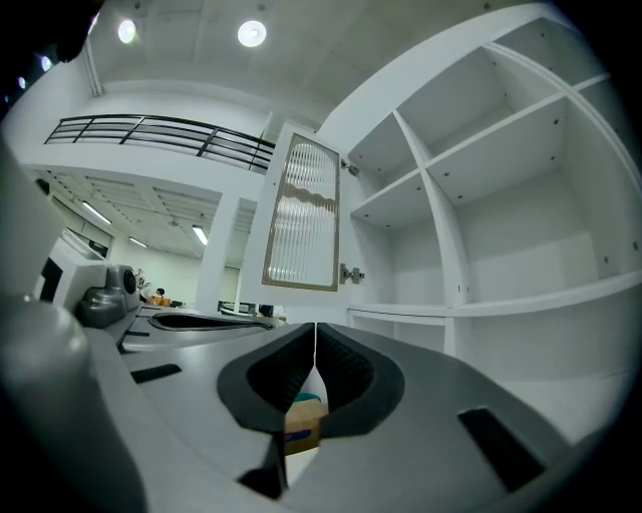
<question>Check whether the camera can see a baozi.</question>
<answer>no</answer>
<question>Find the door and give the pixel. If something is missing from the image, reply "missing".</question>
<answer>[306, 216]</answer>
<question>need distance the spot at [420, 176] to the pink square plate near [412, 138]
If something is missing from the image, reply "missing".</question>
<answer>missing</answer>
